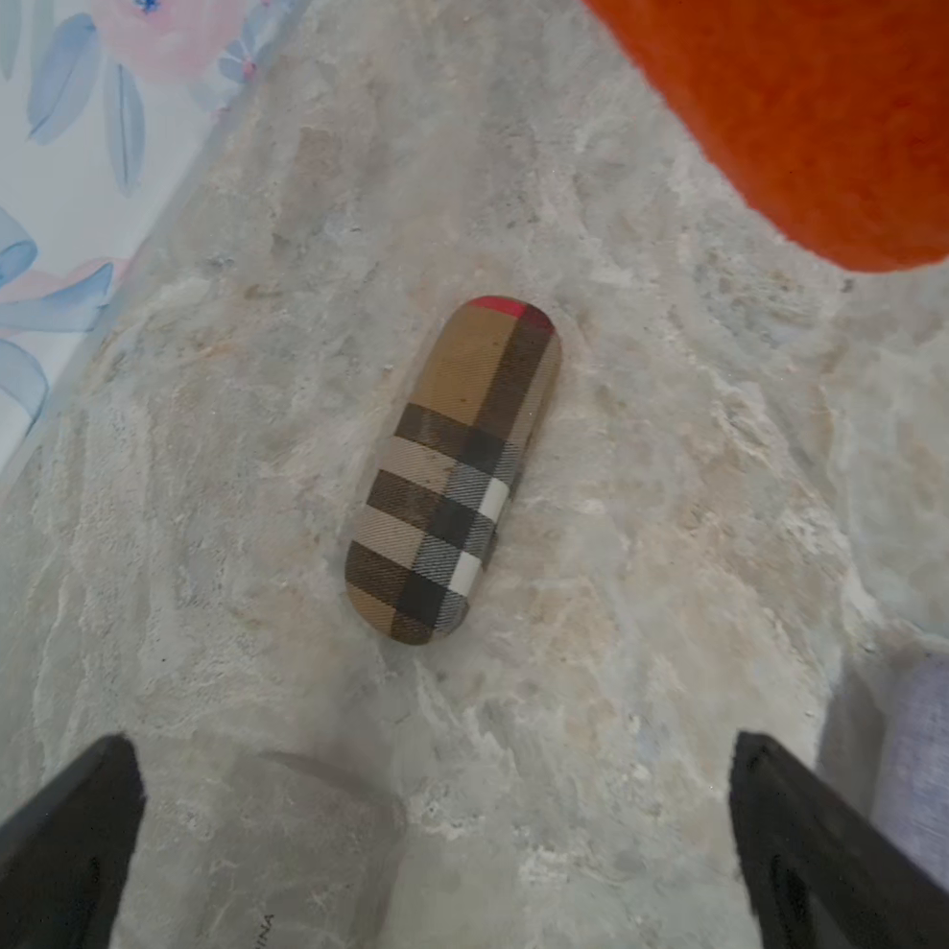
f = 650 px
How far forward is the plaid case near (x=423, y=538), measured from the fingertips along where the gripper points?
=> 16 cm
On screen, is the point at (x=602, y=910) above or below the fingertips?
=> below
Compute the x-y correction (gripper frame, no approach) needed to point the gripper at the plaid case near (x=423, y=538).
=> left: 1 cm; down: 9 cm
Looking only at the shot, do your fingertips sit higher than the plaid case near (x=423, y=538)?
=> no
